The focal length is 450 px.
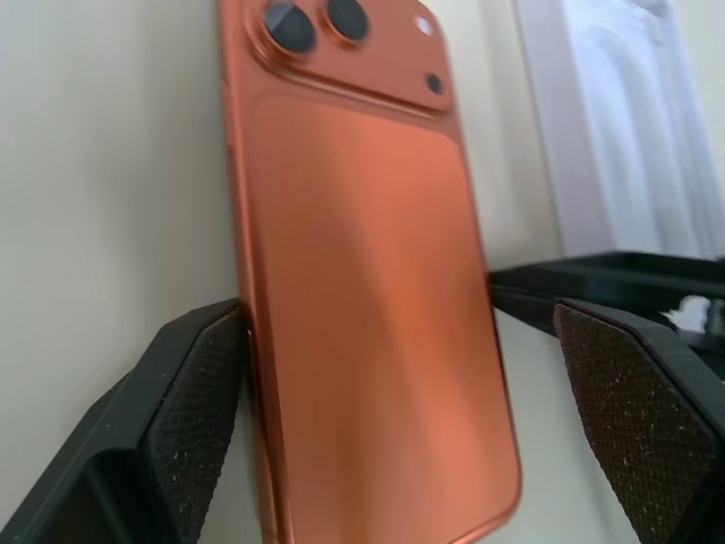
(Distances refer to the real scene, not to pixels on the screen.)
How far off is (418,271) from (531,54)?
133 millimetres

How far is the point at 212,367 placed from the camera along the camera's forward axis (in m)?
0.076

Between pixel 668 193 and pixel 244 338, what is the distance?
233 mm

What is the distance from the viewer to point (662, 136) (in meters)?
0.232

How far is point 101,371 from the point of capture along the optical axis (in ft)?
0.286

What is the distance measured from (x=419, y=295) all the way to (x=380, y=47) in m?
0.067

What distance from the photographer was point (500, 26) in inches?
7.23

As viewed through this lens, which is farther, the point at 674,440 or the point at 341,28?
the point at 341,28

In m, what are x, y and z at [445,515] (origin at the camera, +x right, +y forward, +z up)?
(0.019, 0.104, -0.057)

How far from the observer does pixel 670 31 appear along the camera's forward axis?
25.6cm

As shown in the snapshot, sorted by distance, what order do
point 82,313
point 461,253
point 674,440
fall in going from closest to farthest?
point 674,440, point 82,313, point 461,253

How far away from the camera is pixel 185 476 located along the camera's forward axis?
0.214 ft

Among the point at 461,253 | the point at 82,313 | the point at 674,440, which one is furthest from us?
the point at 461,253

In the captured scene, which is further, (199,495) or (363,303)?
(363,303)

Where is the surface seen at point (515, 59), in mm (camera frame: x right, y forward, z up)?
(64, 185, 89)

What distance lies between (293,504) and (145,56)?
103 mm

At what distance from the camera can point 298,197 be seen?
9.6cm

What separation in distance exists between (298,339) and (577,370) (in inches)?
2.24

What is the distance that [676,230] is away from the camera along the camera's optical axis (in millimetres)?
225

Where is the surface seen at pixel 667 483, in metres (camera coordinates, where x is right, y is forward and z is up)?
(0.043, 0.062, -0.030)

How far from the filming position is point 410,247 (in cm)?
11.4

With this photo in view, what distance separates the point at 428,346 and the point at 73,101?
0.317 ft

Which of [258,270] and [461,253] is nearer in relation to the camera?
[258,270]
